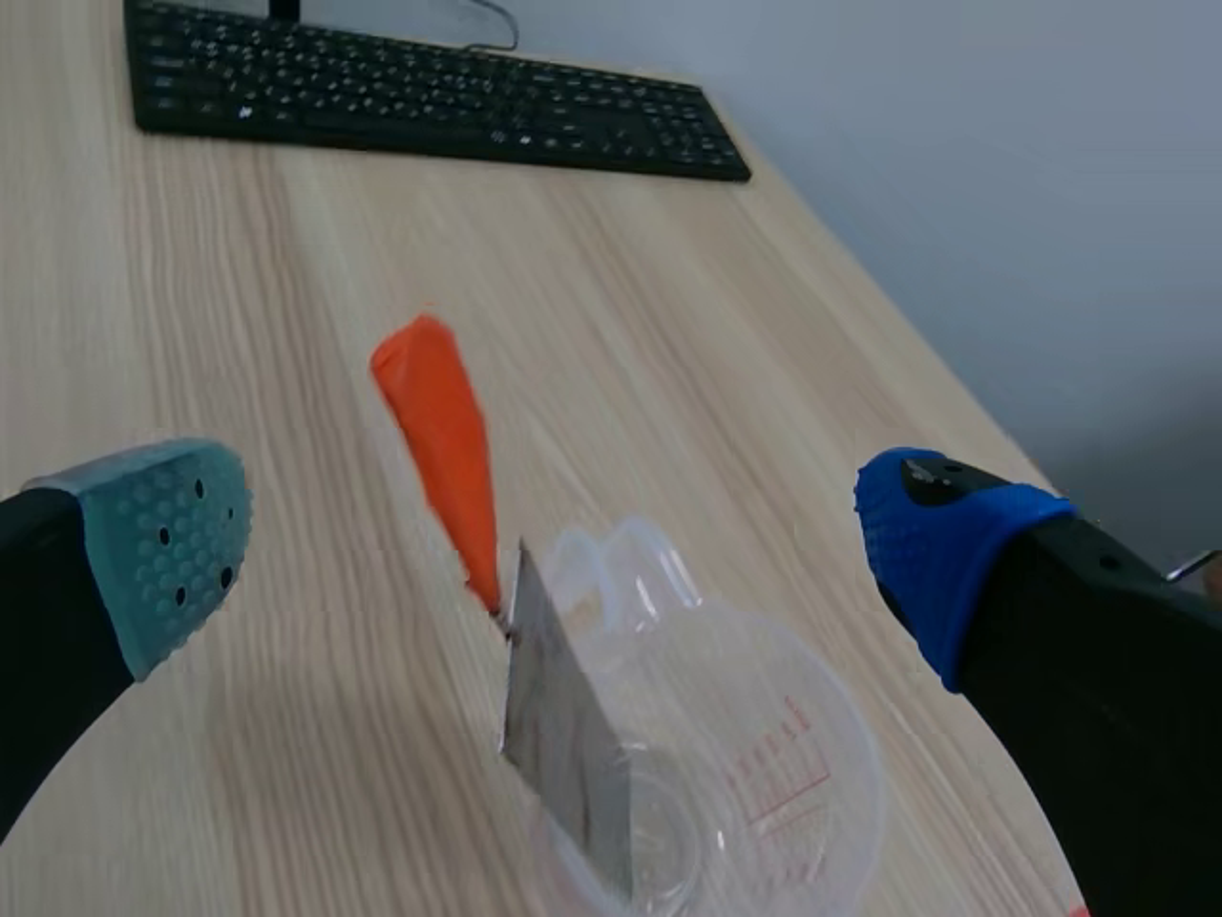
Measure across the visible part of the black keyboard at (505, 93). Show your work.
Actual size ≈ 41.0 cm
Opposite edges: (127, 62), (715, 111)
Apparent size = sqrt((715 - 127)^2 + (111 - 62)^2) = 590 px
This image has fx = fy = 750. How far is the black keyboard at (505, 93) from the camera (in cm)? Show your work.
Distance = focal length * actual size / apparent size = 750 * 41.0 / 590 = 52.1 cm
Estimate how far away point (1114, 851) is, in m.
0.072
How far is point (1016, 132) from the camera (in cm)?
63.4
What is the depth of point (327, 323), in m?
0.353
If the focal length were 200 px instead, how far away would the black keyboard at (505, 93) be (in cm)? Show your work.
Distance = focal length * actual size / apparent size = 200 * 41.0 / 590 = 13.9 cm
